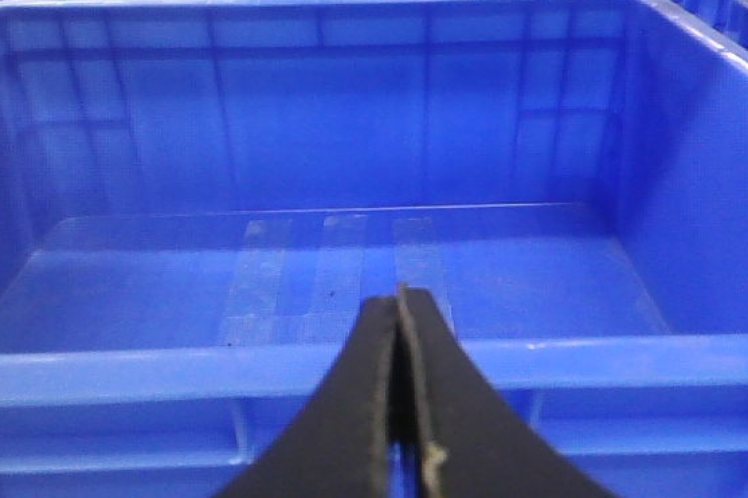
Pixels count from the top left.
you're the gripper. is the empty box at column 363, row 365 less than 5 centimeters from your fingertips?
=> Yes
